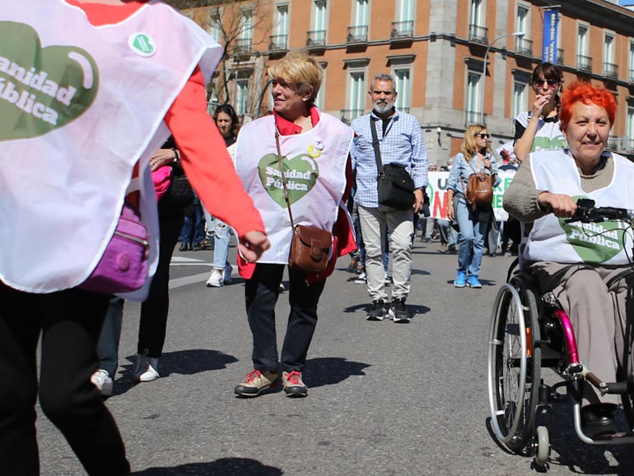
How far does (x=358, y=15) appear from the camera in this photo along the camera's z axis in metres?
59.3

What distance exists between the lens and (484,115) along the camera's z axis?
190 feet

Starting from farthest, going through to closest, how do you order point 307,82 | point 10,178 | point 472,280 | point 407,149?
point 472,280, point 407,149, point 307,82, point 10,178

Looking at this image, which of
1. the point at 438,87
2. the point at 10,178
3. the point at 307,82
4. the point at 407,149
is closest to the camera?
the point at 10,178

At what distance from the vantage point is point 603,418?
412 cm

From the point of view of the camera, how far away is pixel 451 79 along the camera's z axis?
55.7m

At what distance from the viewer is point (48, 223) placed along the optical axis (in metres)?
2.70

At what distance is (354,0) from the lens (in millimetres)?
59488

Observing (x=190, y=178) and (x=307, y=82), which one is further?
(x=307, y=82)

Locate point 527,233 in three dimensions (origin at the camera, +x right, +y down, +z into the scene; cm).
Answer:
(93, -2, 469)

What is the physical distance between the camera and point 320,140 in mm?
6134

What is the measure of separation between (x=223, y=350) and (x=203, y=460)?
10.2 feet

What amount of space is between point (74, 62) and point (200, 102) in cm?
35

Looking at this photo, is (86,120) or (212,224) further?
(212,224)

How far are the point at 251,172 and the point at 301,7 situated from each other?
57521 mm

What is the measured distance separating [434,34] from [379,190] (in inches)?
1846

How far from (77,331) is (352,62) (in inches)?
2282

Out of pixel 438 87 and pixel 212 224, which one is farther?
pixel 438 87

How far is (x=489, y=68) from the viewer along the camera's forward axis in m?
57.6

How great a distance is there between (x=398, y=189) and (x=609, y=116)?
16.4 ft

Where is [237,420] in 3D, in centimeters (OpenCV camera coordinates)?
(-38, 88, 517)

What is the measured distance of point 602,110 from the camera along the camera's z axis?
4492 millimetres

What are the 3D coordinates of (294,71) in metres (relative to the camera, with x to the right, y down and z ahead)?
(-0.12, -0.93, 5.94)
